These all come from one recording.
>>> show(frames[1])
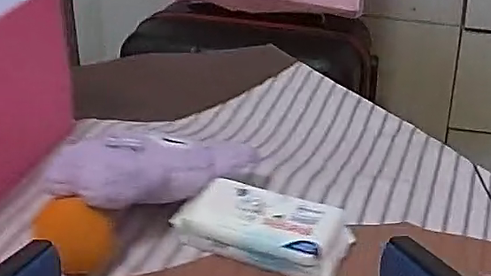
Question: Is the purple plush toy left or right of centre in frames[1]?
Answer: left

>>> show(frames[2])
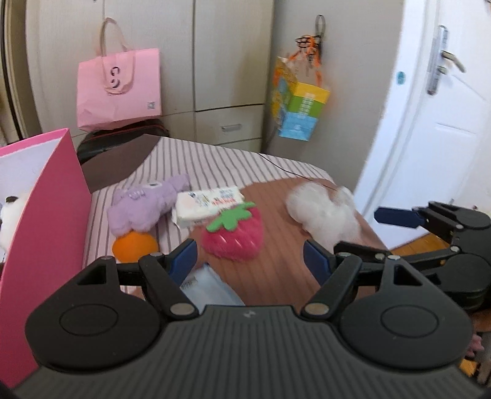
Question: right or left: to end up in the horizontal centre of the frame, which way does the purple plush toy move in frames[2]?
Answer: right

